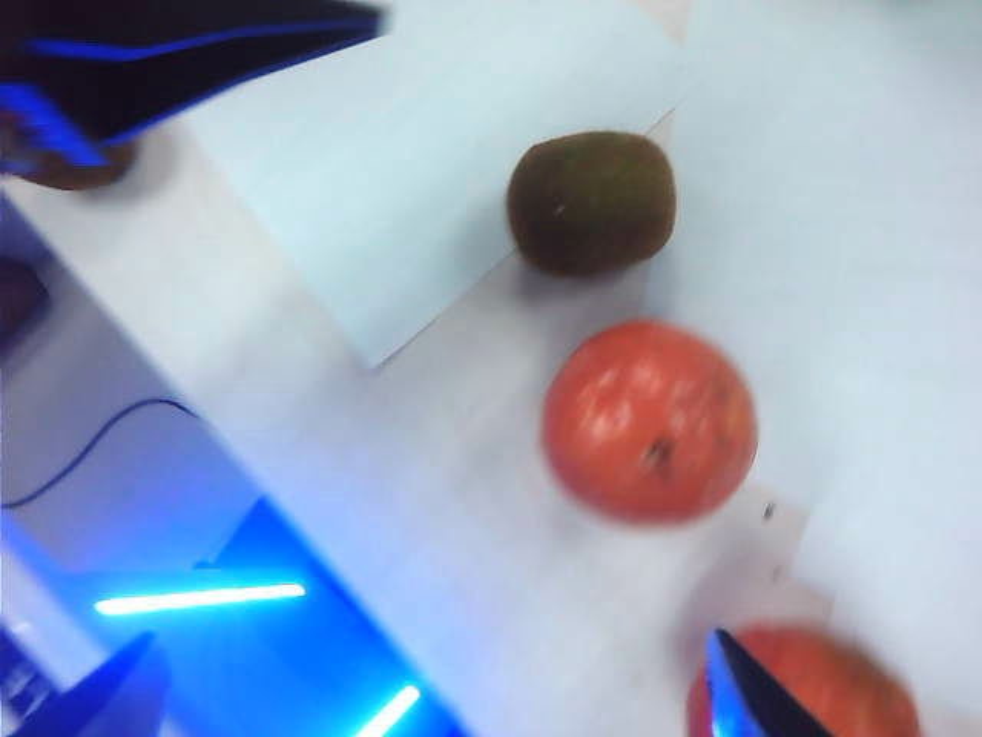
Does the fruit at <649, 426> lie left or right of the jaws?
right
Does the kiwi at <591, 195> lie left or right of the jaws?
right
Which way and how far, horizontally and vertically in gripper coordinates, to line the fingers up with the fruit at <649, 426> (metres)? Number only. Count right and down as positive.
0.06, 0.06
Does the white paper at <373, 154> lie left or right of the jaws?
left
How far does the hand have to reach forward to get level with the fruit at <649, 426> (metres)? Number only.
0.13
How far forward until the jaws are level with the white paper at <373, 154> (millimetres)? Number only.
301
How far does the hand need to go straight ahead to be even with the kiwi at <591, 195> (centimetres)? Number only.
21
